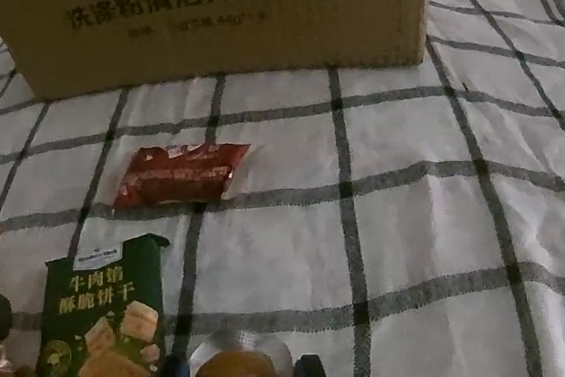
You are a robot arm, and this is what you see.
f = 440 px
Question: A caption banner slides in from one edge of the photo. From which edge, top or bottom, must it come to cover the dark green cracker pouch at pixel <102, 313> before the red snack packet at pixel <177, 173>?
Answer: bottom

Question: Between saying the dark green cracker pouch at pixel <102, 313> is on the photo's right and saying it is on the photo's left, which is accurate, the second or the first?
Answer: the second

